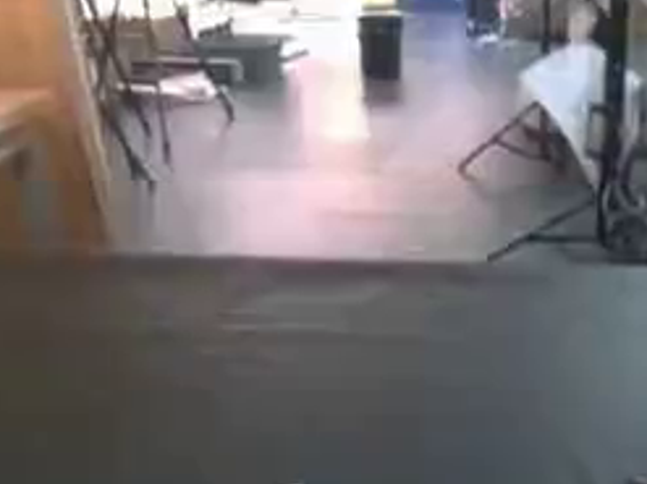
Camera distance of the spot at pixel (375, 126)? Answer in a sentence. The range from the camera to the spot at pixel (375, 126) is 4.25 m.
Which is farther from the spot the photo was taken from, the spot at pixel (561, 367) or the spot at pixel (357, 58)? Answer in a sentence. Ranking the spot at pixel (561, 367) and the spot at pixel (357, 58) by depth, the farther comes out as the spot at pixel (357, 58).
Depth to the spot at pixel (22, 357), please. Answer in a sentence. The spot at pixel (22, 357) has a depth from the camera of 0.53 m.
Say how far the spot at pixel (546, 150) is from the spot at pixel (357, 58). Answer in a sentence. From the spot at pixel (546, 150) to the spot at pixel (357, 58) it is 2.58 m.
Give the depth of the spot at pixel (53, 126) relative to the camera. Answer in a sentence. The camera's distance to the spot at pixel (53, 126) comes out to 1.26 m.
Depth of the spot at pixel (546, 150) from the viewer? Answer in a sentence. The camera's distance to the spot at pixel (546, 150) comes out to 3.58 m.
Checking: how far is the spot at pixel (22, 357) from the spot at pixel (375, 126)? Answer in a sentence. As the crow flies, the spot at pixel (22, 357) to the spot at pixel (375, 126) is 3.79 m.
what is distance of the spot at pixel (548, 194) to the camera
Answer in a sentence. In this image, the depth of the spot at pixel (548, 194) is roughly 3.15 m.
